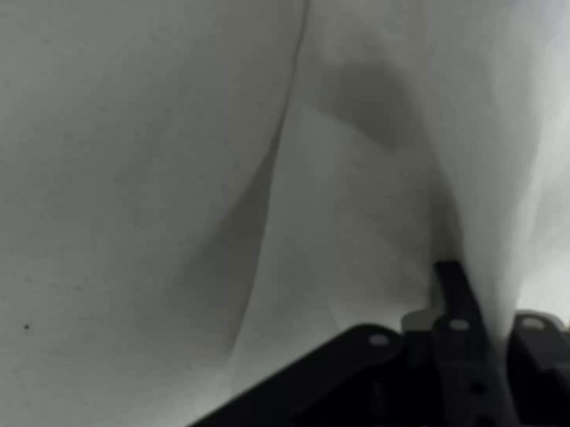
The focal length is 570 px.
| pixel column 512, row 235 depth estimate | 0.17 m. |
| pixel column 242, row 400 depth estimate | 0.10 m. |
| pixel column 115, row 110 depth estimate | 0.17 m. |
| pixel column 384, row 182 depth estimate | 0.17 m. |
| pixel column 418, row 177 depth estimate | 0.17 m. |
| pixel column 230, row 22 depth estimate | 0.17 m. |
